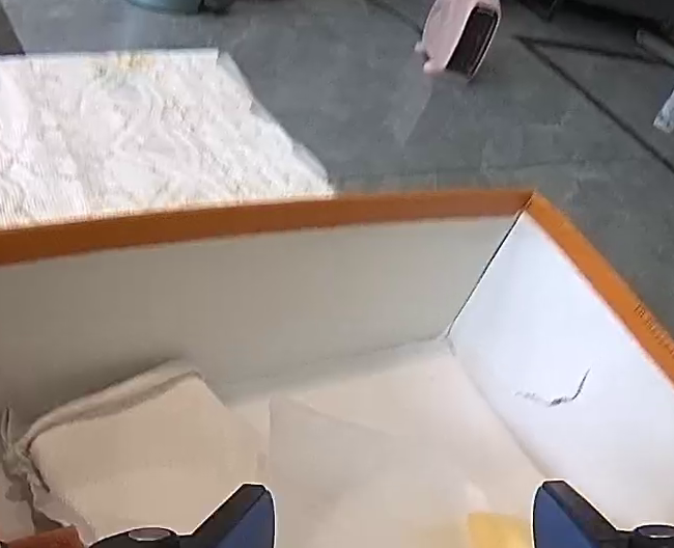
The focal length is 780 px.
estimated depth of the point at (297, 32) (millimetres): 1728
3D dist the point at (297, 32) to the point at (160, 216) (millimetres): 1564
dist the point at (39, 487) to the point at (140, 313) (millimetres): 77
